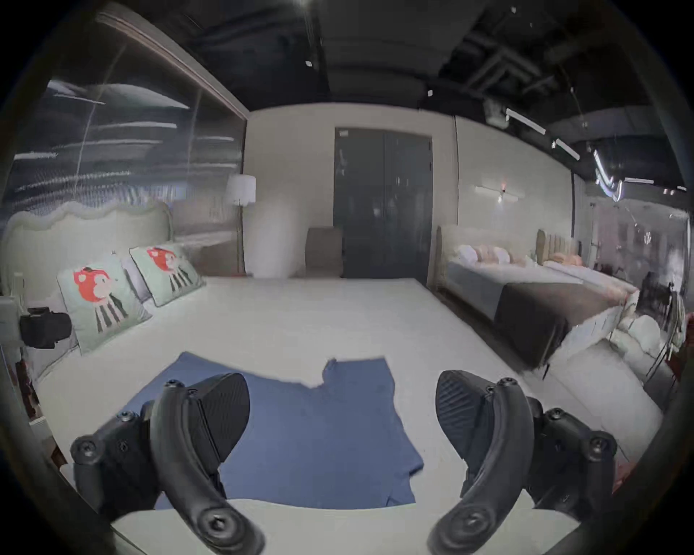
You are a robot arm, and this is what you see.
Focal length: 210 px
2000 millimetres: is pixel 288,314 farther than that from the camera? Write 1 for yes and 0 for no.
0

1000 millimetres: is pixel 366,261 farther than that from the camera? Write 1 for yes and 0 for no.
1

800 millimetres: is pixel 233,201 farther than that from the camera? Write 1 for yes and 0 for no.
1

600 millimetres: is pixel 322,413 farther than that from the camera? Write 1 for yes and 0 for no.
0

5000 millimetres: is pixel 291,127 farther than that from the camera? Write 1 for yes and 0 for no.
0

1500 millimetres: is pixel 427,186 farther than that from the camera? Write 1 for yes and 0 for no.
1

